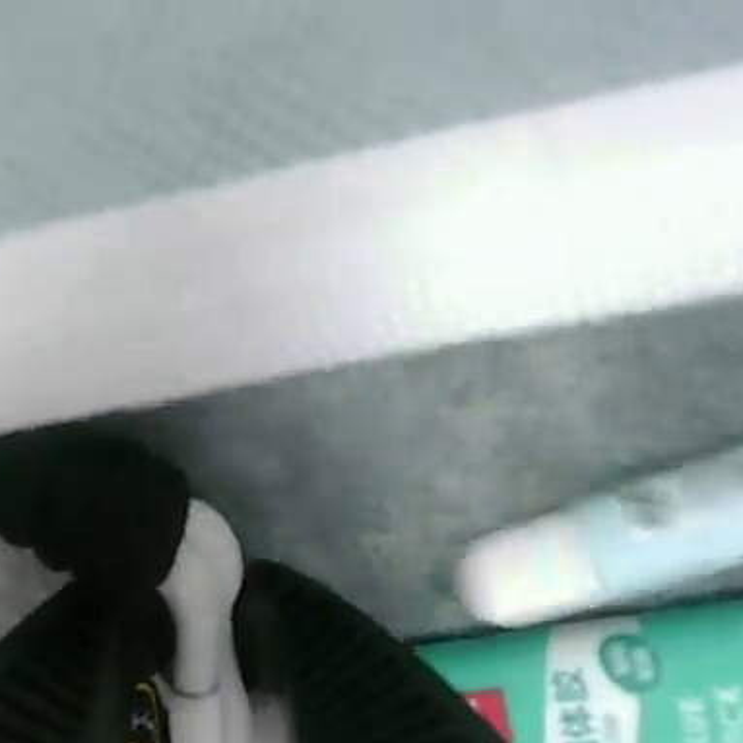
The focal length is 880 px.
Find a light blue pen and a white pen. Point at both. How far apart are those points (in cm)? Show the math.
Light blue pen: pixel (687, 516), depth ≈ 9.9 cm
White pen: pixel (187, 678), depth ≈ 12.0 cm
Difference in the image plane ≈ 6.2 cm
Depth difference = 12.0 − 9.9 = 2.1 cm
Distance = √(difference in the image plane² + depth difference²) = √(6.2² + 2.1²) = 6.5 cm
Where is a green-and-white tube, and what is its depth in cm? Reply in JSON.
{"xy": [646, 699], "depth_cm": 11.8}
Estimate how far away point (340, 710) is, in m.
0.097
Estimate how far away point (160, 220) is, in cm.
9.2
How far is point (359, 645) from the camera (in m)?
0.108
